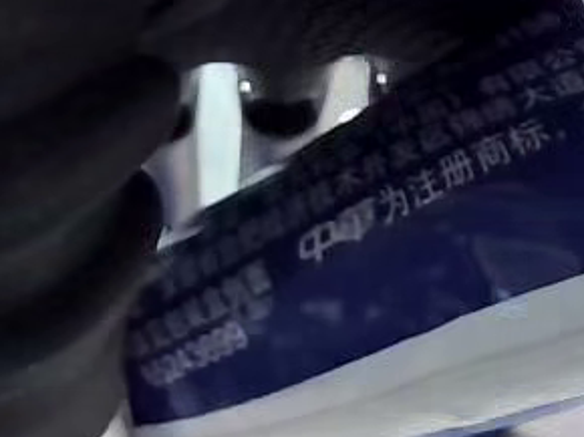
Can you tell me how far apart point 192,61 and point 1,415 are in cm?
4.4

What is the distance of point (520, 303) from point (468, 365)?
1.2cm

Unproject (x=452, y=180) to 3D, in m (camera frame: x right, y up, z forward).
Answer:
(0.024, 0.005, 0.097)

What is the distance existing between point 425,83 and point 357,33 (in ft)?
0.05

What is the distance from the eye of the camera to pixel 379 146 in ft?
0.31

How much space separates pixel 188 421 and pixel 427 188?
0.167ft

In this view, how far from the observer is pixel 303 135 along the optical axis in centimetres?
12.8

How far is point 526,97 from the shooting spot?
0.272 feet

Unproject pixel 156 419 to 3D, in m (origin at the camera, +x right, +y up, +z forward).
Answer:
(-0.022, -0.033, 0.094)

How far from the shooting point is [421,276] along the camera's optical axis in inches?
3.66

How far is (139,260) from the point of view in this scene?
2.66 inches

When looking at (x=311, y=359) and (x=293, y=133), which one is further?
(x=293, y=133)

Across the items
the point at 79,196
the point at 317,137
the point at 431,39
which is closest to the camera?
the point at 79,196

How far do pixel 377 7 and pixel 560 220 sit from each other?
0.04m

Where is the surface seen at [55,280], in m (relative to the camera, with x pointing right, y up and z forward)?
(-0.024, -0.006, 0.059)

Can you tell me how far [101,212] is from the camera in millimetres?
62

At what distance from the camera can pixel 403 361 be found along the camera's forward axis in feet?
0.30

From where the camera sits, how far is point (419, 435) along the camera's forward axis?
0.10 meters

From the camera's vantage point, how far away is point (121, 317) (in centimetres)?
7.0

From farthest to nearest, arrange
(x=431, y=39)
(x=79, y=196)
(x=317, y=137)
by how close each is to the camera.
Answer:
(x=317, y=137) > (x=431, y=39) > (x=79, y=196)

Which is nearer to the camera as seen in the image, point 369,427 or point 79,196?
point 79,196

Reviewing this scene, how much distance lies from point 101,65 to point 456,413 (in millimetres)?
73
